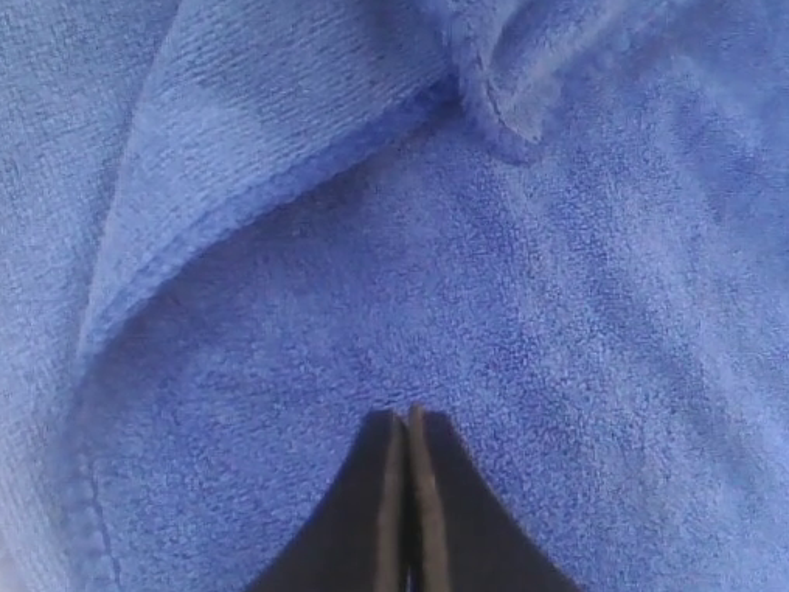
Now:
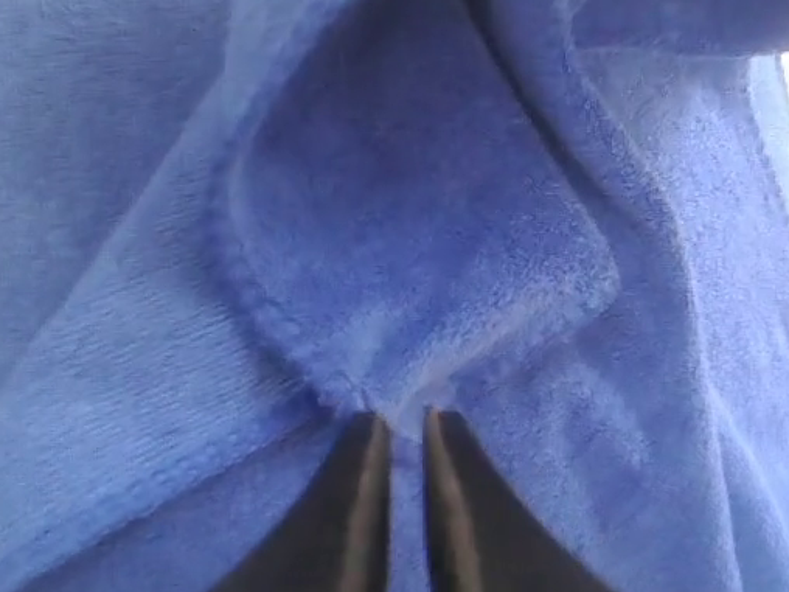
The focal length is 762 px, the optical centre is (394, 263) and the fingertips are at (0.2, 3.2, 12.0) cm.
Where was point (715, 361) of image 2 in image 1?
out of view
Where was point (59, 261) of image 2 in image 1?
out of view
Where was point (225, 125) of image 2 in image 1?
out of view
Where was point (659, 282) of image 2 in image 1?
out of view
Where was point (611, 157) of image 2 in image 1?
out of view
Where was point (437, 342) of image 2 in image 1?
[551, 30]
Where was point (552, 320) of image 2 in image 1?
[654, 3]
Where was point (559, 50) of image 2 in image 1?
out of view
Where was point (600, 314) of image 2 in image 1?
out of view
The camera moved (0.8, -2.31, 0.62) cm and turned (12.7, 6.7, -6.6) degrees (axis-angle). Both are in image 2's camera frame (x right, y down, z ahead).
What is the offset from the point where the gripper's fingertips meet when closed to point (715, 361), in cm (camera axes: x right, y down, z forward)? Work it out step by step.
In image 1: out of view, so can't triangulate
Depth by eye ≈ 23.5 cm
Right of the camera = (x - centre x) × depth / focal length = (715 - 394) × 23.5 / 762 = 9.9 cm
Down from the camera = (y - centre y) × depth / focal length = (361 - 263) × 23.5 / 762 = 3.0 cm
From the fingertips = (right, down, depth) - fingertips = (9.9, 3.0, 23.5) - (0.2, 3.2, 12.0) = (9.7, -0.2, 11.5) cm
Between the fingers? no
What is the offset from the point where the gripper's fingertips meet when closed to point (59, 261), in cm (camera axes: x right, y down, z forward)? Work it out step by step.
In image 1: out of view, so can't triangulate
Depth by eye ≈ 14.0 cm
Right of the camera = (x - centre x) × depth / focal length = (59 - 394) × 14.0 / 762 = -6.2 cm
Down from the camera = (y - centre y) × depth / focal length = (261 - 263) × 14.0 / 762 = 0.0 cm
From the fingertips = (right, down, depth) - fingertips = (-6.2, 0.0, 14.0) - (0.2, 3.2, 12.0) = (-6.4, -3.2, 2.0) cm
Between the fingers? no
